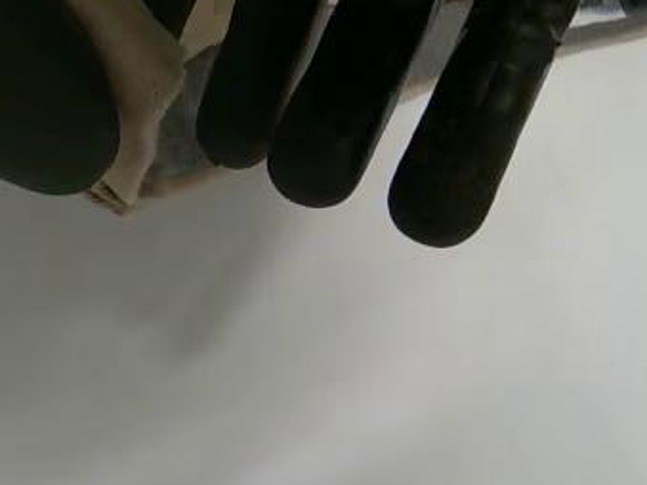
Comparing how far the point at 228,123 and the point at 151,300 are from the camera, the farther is the point at 151,300.
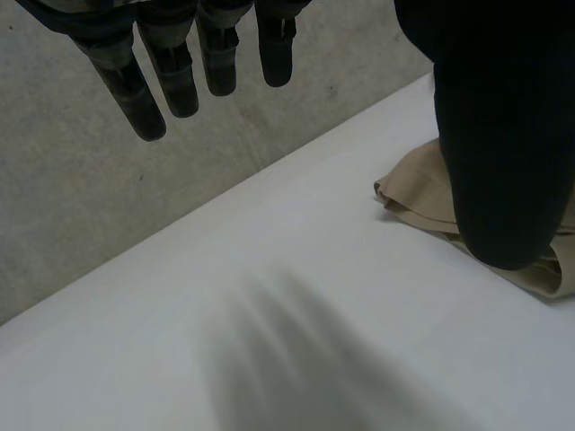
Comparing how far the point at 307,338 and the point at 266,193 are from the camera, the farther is the point at 266,193.
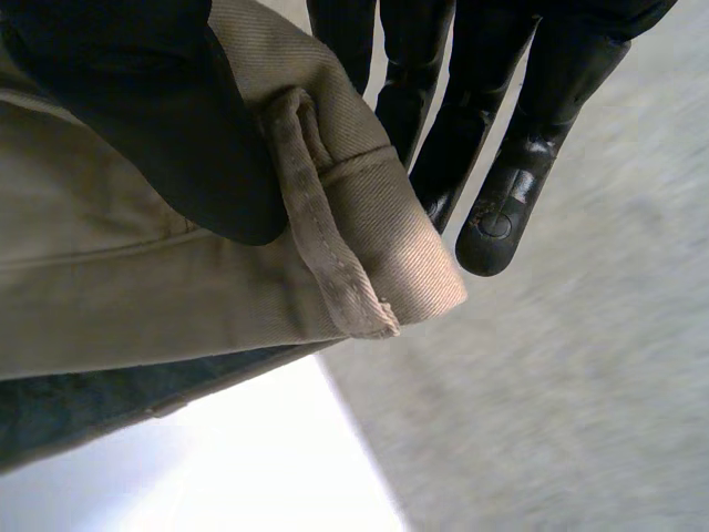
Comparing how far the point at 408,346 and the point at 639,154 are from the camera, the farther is the point at 408,346.
